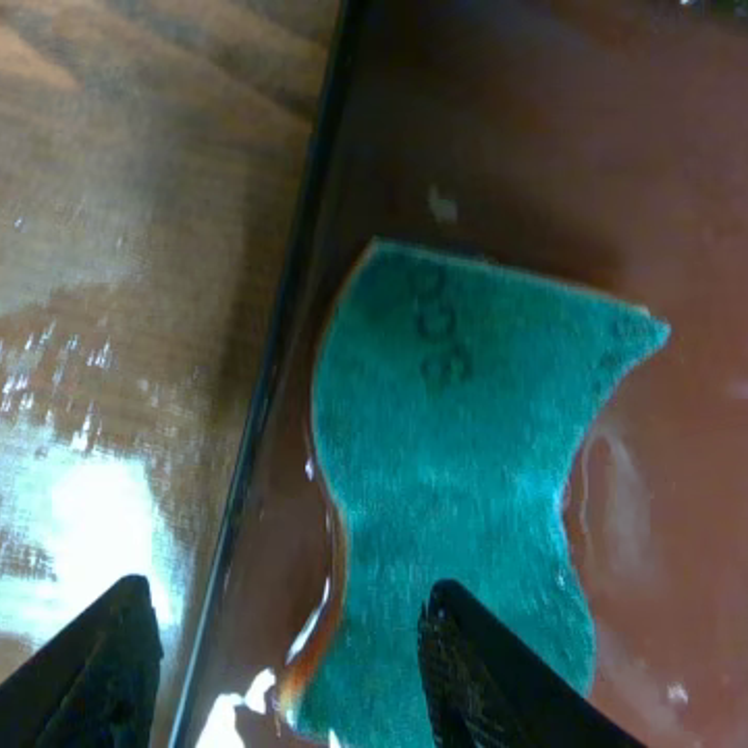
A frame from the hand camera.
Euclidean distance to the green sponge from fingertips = 2.8 inches
